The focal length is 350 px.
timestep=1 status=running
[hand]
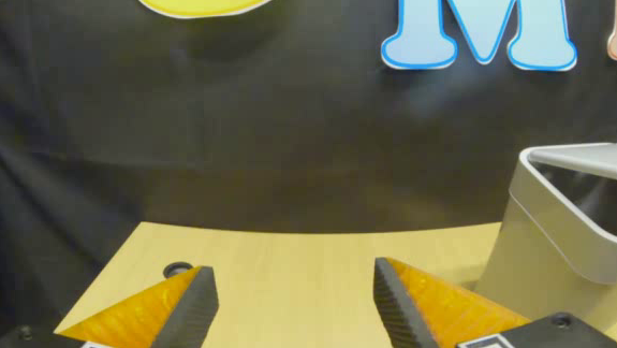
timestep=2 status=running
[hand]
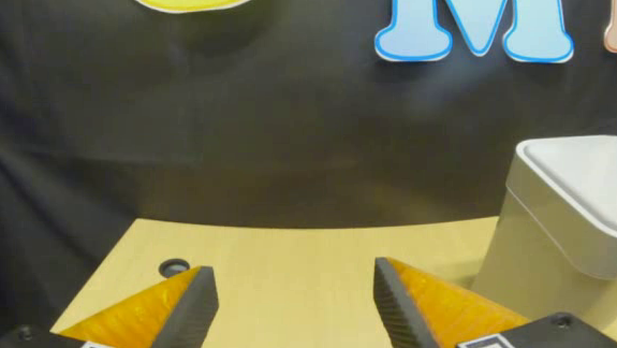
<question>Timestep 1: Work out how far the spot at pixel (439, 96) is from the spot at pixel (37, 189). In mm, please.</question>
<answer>Just about 865 millimeters.</answer>
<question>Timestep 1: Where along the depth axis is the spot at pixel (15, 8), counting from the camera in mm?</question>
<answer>That's 414 millimeters.</answer>
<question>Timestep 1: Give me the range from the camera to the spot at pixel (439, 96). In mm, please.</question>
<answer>It's 537 millimeters away.</answer>
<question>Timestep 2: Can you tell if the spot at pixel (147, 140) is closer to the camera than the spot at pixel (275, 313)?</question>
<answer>No.</answer>
